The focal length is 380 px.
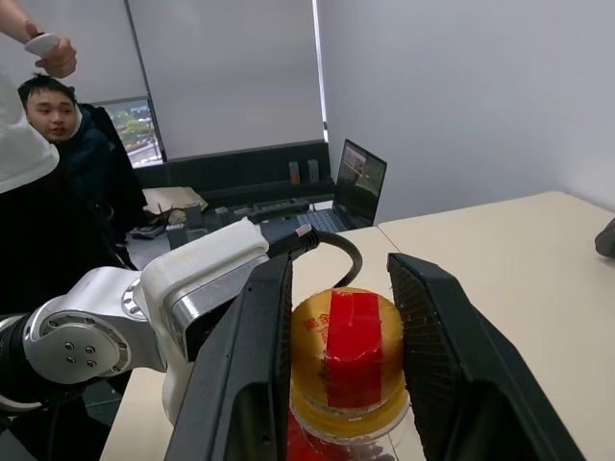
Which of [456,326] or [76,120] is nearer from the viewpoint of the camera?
[456,326]

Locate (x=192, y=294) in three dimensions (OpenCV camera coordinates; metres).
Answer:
(-0.037, 0.022, 0.129)

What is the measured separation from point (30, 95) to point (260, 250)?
118.1 cm

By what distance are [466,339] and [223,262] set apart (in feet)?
0.296

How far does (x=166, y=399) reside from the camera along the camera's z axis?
0.169 metres

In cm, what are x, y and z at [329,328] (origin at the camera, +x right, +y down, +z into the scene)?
(0.6, 2.2, 8.4)

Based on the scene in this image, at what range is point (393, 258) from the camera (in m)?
0.098

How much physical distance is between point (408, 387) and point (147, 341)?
180 mm

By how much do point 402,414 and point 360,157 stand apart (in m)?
0.886

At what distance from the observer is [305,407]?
0.301ft

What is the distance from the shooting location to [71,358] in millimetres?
232

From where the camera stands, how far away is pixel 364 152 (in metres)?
0.933

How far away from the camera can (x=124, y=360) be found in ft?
0.754

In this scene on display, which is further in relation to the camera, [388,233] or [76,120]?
[76,120]

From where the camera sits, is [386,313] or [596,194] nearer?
[386,313]

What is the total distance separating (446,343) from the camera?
65 mm

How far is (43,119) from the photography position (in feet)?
3.348

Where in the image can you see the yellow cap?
(348, 359)
